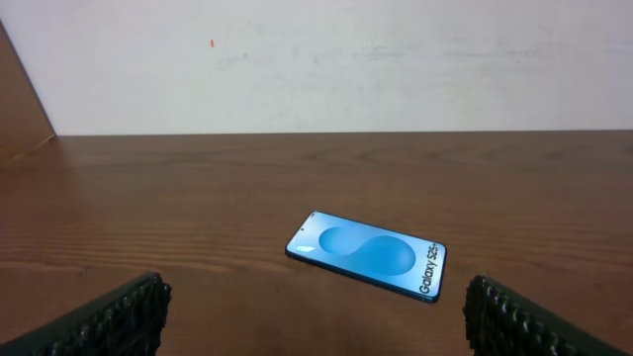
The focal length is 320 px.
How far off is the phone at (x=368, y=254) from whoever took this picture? Approximately 32.8 cm.
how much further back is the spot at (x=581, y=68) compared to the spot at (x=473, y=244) It's 20.3 cm deeper.
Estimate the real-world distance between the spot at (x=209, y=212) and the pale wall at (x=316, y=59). Around 31.3 cm, point to point.
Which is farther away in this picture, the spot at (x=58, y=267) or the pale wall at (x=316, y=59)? The pale wall at (x=316, y=59) is more distant.
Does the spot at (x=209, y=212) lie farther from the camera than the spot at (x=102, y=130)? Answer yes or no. No.
